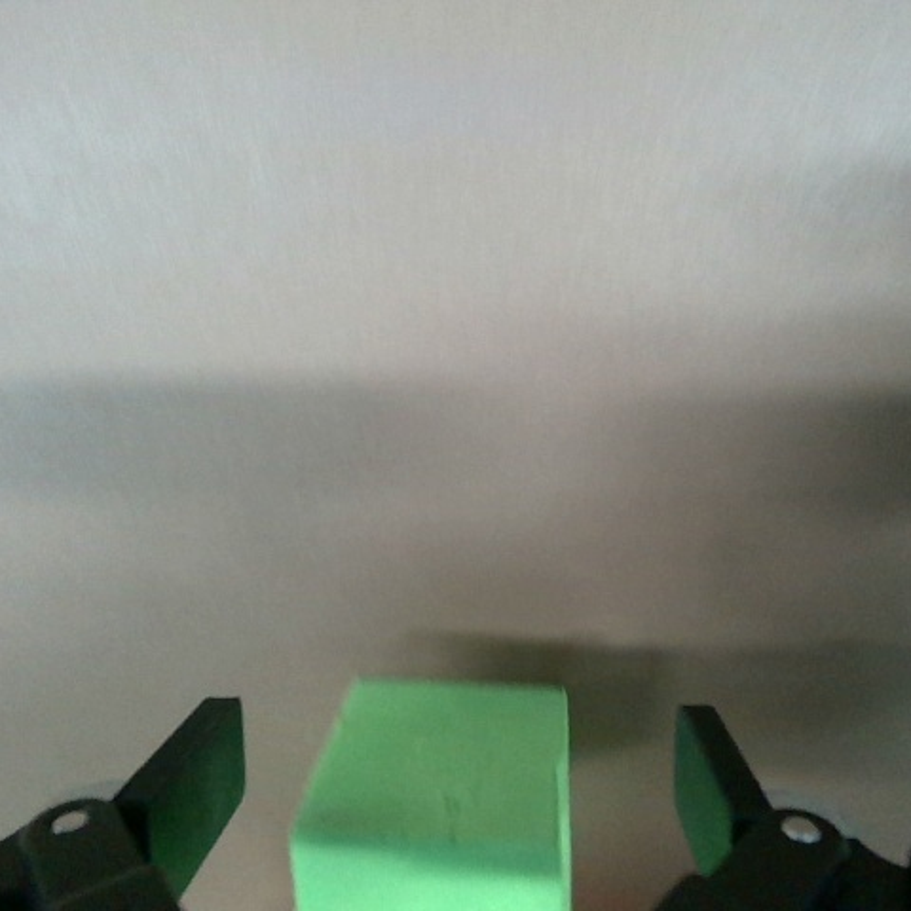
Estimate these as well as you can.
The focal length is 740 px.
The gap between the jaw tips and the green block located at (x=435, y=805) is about 1.5 centimetres.
